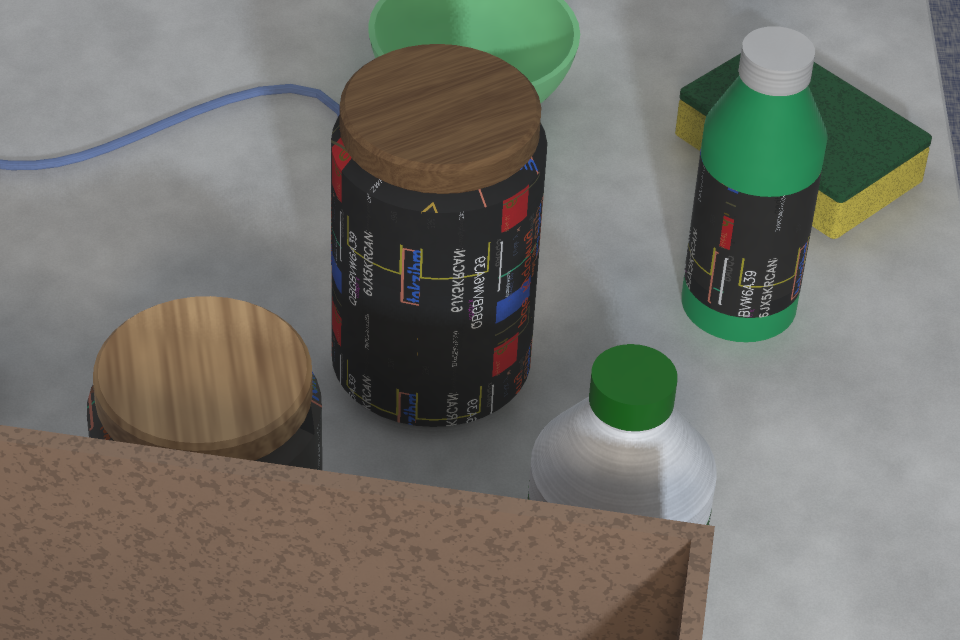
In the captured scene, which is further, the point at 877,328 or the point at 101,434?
the point at 877,328

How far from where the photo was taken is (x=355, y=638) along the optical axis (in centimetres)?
82.9

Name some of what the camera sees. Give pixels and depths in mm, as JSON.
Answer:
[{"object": "jar", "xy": [435, 233], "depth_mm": 951}]

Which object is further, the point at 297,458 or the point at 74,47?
the point at 74,47

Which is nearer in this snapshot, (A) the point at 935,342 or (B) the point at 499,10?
(A) the point at 935,342

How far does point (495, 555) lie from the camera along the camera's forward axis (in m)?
0.789

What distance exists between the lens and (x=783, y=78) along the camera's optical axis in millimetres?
991

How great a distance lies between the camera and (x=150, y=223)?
112.1 cm

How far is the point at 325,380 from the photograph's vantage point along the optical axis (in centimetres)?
105.2

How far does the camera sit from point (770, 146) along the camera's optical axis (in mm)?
1008

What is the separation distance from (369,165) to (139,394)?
12.8 centimetres

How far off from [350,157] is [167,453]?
0.685 ft

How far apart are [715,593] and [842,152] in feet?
0.839

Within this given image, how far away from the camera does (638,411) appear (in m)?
0.837

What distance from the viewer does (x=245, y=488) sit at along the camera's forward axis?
2.575 feet

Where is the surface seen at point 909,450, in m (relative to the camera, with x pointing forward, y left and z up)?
(1.036, -0.183, -0.055)

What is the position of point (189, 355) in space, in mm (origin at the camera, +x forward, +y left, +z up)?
(920, 110, -13)

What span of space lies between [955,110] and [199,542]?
2.011 m
